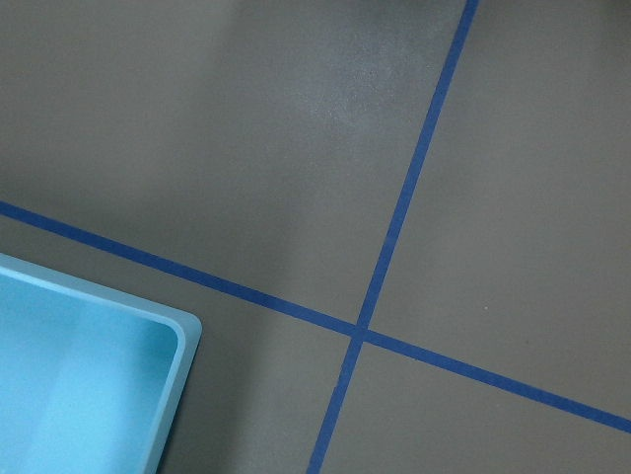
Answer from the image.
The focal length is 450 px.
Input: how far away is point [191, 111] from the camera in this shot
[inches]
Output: 14.7in.
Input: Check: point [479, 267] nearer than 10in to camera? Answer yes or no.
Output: No.
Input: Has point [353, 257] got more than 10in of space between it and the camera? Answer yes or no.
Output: Yes.
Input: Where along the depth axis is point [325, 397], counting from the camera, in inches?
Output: 14.3in.
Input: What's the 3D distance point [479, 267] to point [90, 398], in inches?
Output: 12.9in.
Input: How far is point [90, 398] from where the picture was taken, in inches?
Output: 13.9in.
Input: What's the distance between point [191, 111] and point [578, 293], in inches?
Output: 13.9in.
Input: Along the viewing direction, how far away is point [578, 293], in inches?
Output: 14.8in.
